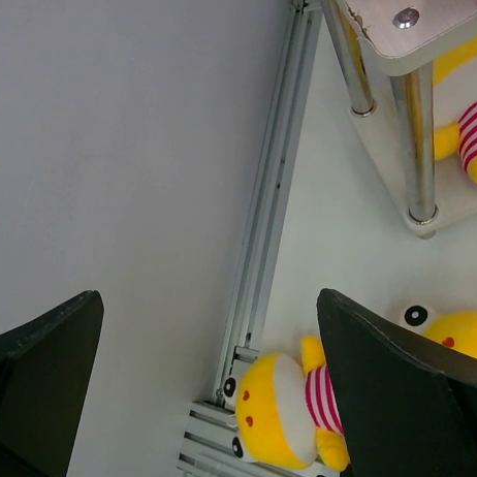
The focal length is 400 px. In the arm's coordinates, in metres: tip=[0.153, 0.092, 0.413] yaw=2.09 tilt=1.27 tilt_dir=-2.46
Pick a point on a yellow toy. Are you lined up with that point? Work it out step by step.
Yellow toy: pixel (284, 402)
Going straight down, the gripper lands at: (368, 369)
Gap right in the image ≈ -0.082 m
Gap up in the image ≈ -0.036 m
Image right, in the arm's axes = (cos(yaw), sin(yaw)) = (cos(2.09), sin(2.09)) = (-0.496, 0.868)
Image up, in the arm's axes = (-sin(yaw), cos(yaw)) = (-0.868, -0.496)
Move = gap right × image right + gap up × image up = -0.082 × (-0.496, 0.868) + (-0.036) × (-0.868, -0.496) = (0.072, -0.053) m
Goal = tip + move = (0.153, 0.092) + (0.072, -0.053) = (0.225, 0.039) m
Distance to move = √(0.072² + (-0.053)²) = 0.089 m
Lined up (within 0.02 m)? 0.089 ≥ 0.02, so no
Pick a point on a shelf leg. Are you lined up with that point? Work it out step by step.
Shelf leg: pixel (343, 35)
Going straight down, the gripper lands at: (368, 369)
Gap right in the image ≈ 0.045 m (measured parallel to the ground, though from here the point appears left of the landing spot)
Gap up in the image ≈ 0.298 m
Image right, in the arm's axes = (cos(yaw), sin(yaw)) = (cos(2.09), sin(2.09)) = (-0.496, 0.868)
Image up, in the arm's axes = (-sin(yaw), cos(yaw)) = (-0.868, -0.496)
Move = gap right × image right + gap up × image up = 0.045 × (-0.496, 0.868) + 0.298 × (-0.868, -0.496) = (-0.281, -0.109) m
Goal = tip + move = (0.153, 0.092) + (-0.281, -0.109) = (-0.128, -0.017) m
Distance to move = √((-0.281)² + (-0.109)²) = 0.301 m
Lined up (within 0.02 m)? 0.301 ≥ 0.02, so no
